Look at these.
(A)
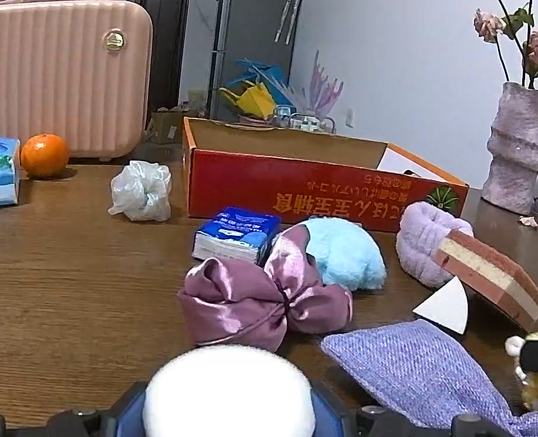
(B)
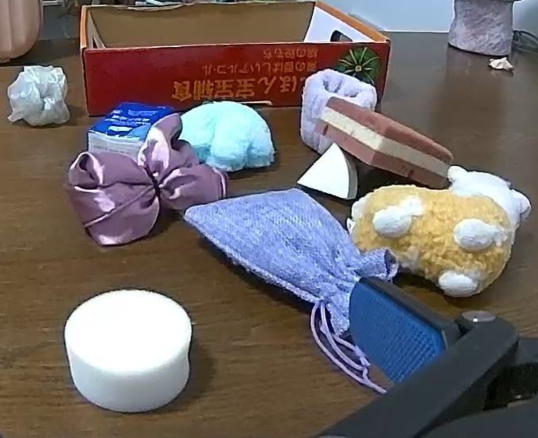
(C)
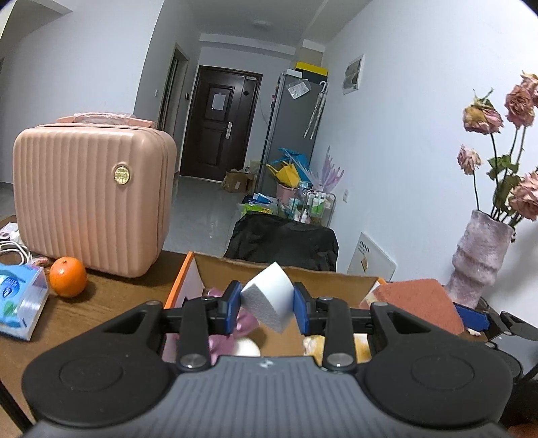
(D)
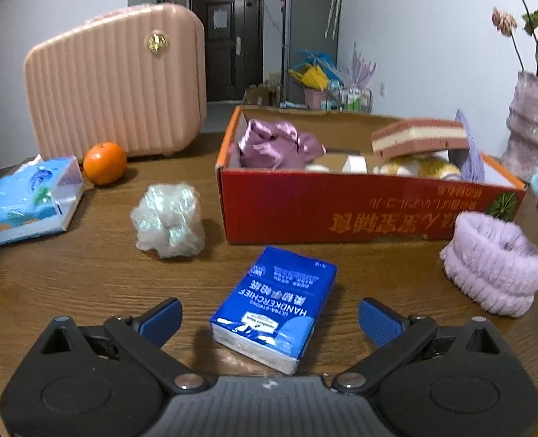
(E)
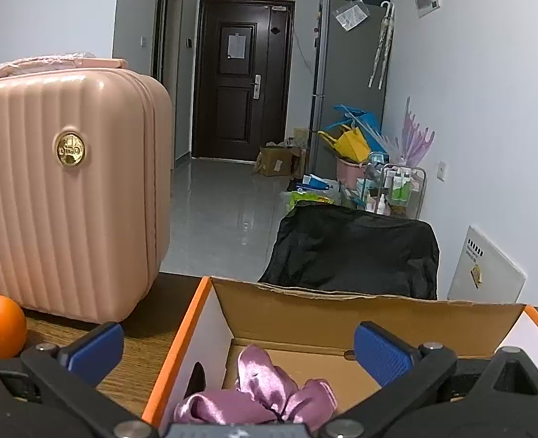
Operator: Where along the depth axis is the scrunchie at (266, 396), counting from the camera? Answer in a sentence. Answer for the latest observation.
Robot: I'd estimate 18.6 centimetres.
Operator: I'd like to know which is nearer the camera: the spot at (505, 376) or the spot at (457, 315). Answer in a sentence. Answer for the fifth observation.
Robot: That's the spot at (505, 376).
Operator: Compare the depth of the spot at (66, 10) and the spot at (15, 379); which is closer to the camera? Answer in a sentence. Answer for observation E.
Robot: Pretty sure it's the spot at (15, 379).
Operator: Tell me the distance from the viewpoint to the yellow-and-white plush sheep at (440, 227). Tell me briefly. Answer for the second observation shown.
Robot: About 34.6 centimetres from the camera.
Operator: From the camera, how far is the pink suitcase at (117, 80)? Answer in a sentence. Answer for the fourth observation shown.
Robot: I'd say 31.4 centimetres.
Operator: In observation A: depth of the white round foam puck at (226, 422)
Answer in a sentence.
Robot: The white round foam puck at (226, 422) sits about 11.0 centimetres away.
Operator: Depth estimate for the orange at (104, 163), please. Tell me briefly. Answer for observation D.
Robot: Depth: 31.1 centimetres.
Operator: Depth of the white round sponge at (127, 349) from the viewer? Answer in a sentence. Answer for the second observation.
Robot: The camera is 26.1 centimetres from the white round sponge at (127, 349).
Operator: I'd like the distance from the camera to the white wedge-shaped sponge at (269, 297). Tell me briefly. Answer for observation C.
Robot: Looks like 13.0 centimetres.
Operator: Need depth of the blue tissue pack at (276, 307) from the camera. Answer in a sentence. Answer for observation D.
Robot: The depth is 15.1 centimetres.
